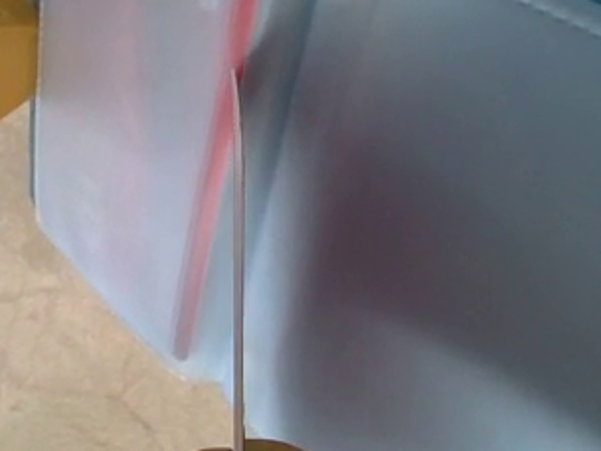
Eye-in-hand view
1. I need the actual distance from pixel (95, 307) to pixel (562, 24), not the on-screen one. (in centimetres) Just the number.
13.8
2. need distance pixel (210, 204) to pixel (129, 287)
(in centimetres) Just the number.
3.5
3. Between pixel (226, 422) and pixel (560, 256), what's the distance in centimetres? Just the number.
9.2
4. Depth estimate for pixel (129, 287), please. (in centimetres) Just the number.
15.6
